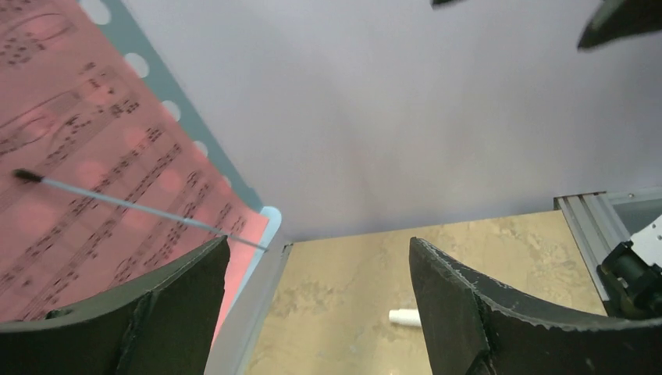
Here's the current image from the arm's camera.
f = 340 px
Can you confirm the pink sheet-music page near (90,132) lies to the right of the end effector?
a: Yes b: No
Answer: b
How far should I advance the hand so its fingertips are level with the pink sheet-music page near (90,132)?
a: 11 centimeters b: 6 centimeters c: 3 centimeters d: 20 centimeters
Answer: a
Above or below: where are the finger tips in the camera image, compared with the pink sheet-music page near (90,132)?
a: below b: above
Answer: a
